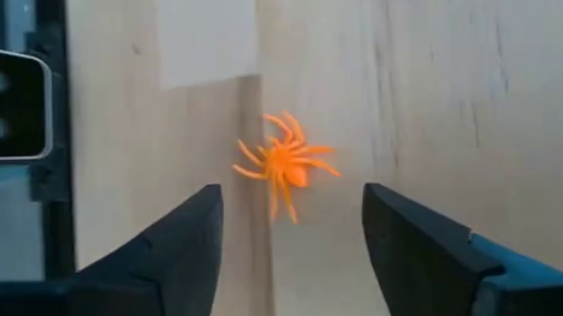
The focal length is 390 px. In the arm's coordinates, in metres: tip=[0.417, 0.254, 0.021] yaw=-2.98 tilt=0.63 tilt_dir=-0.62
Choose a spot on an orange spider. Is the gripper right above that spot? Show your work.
Orange spider: at (285, 165)
Where the gripper would land: (322, 195)
Gap right in the picture ≈ -0.013 m
Gap up in the picture ≈ 0.009 m
Picture right, in the arm's axes = (cos(yaw), sin(yaw)) = (cos(-2.98), sin(-2.98)) = (-0.987, -0.161)
Picture up, in the arm's axes = (-sin(yaw), cos(yaw)) = (0.161, -0.987)
Move = gap right · picture right + gap up · picture up = -0.013 · (-0.987, -0.161) + 0.009 · (0.161, -0.987) = (0.014, -0.007) m
New position = tip + move = (0.417, 0.254) + (0.014, -0.007) = (0.431, 0.247) m
Length of the move = √(0.014² + (-0.007)²) = 0.016 m
Lined up (within 0.02 m)? 0.016 < 0.02, so yes
